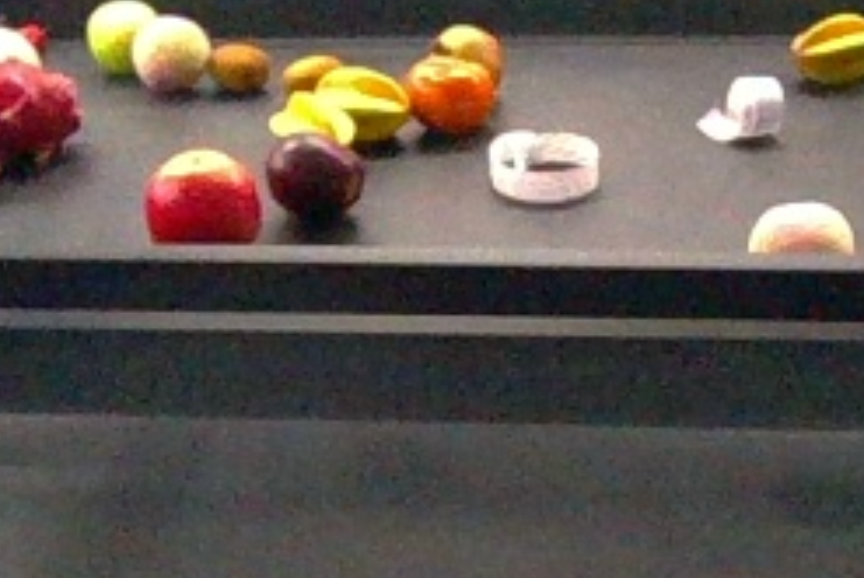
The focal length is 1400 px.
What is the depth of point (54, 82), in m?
1.318
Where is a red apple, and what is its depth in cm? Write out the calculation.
Position in the image: (201, 201)
Edge pixels: (145, 196), (257, 196)
Size in the image = 257 - 145 = 112 px
Real size ≈ 8.8 cm
Depth = focal length * real size / size in the image = 1400 * 8.8 / 112 = 110.0 cm
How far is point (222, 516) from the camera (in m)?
0.843
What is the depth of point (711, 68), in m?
1.509
